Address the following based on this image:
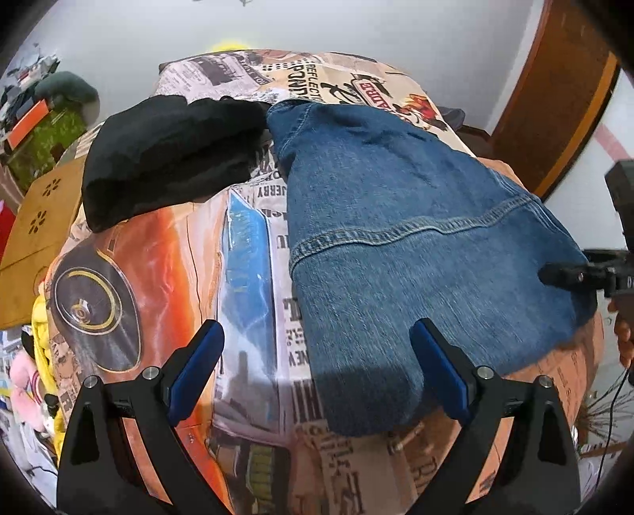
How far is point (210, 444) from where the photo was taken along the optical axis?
0.120 metres

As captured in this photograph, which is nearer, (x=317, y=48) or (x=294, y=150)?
(x=294, y=150)

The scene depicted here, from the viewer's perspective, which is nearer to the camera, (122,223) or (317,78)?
(122,223)

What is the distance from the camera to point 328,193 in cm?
17.7

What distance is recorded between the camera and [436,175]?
0.194 m

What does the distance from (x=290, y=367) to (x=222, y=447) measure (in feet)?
0.267

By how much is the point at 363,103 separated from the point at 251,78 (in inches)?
10.71

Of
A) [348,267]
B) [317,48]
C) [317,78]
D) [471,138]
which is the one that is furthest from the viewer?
[471,138]

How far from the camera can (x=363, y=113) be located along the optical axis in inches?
8.12

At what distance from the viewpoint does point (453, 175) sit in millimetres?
196

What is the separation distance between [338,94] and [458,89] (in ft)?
5.180

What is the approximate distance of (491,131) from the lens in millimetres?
1560

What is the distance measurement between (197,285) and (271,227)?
0.283 ft

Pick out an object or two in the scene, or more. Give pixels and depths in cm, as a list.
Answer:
- newspaper-print blanket (159, 258): 21.0 cm
- black garment (170, 159): 20.9 cm

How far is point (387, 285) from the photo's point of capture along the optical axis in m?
0.138

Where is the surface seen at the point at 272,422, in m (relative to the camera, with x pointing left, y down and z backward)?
(0.030, 0.111, -0.132)

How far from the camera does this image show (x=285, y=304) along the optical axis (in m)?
0.178

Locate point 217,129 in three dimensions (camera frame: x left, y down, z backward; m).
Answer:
(0.105, -0.131, -0.216)
